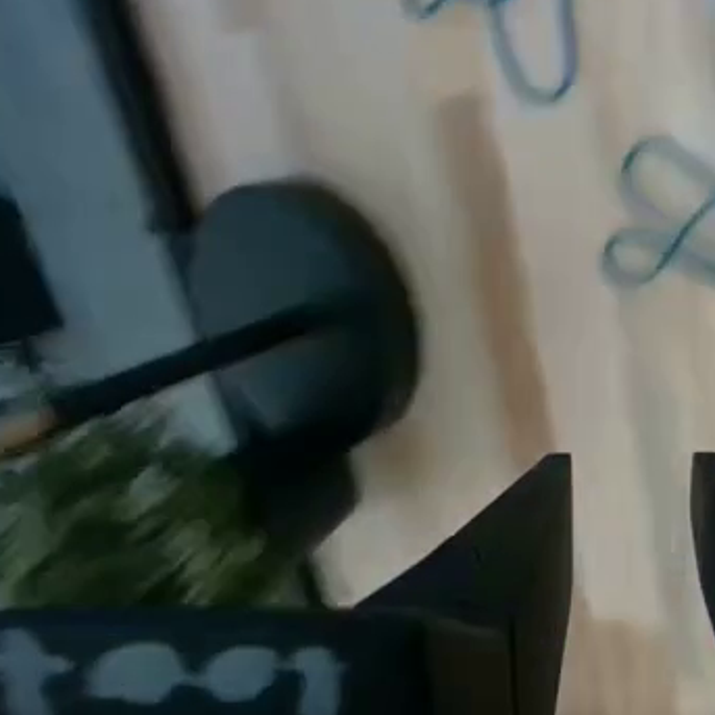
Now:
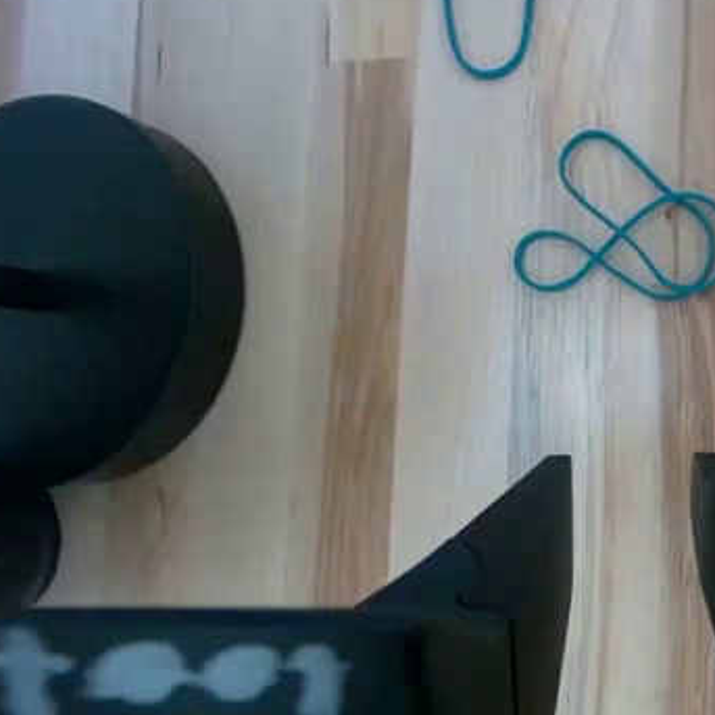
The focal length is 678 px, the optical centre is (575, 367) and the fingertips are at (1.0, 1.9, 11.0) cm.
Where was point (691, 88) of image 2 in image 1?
out of view
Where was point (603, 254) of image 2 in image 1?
[674, 249]
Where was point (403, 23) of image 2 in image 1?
[472, 58]
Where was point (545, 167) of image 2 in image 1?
[612, 173]
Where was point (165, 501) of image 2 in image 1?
[412, 449]
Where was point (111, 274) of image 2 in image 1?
[328, 309]
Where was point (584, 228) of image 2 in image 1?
[654, 227]
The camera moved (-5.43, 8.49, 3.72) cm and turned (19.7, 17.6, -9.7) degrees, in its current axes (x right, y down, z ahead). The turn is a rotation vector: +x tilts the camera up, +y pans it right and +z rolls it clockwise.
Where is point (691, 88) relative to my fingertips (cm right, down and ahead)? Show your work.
Same point in image 1: out of view, so can't triangulate
Depth by eye ≈ 22.6 cm
Right of the camera = (x − centre x) × depth / focal length = (691 − 575) × 22.6 / 678 = 3.9 cm
Down from the camera = (y − centre y) × depth / focal length = (88 − 367) × 22.6 / 678 = -9.3 cm
From the fingertips = (right, down, depth) − fingertips = (3.9, -9.3, 22.6) − (1.0, 1.9, 11.0) = (2.9, -11.2, 11.6) cm
Between the fingers? no
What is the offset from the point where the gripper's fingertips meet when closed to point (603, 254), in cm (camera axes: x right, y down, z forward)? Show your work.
Same point in image 1: (674, 249)
Lens distortion: small
Without the rotation = (674, 249) rotated by (-19.7, -17.6, 9.7) degrees = (461, 486)
Shift in y = 486 − 254 = 232 px
Pixels from centre = 486 − 367 = 119 px
Depth = (focal length × move down − pixels from centre × move ahead) / shift = (678 × 8.49 − 119 × 3.72) / 232 = (5756.22 − 442.68) / 232 = 5313.54 / 232 = 22.9 cm
Right of the camera = (x − centre x) × depth / focal length = (603 − 575) × 22.9 / 678 = 0.9 cm
Down from the camera = (y − centre y) × depth / focal length = (254 − 367) × 22.9 / 678 = -3.8 cm
From the fingertips = (right, down, depth) − fingertips = (0.9, -3.8, 22.9) − (1.0, 1.9, 11.0) = (-0.1, -5.7, 11.9) cm
Between the fingers? no
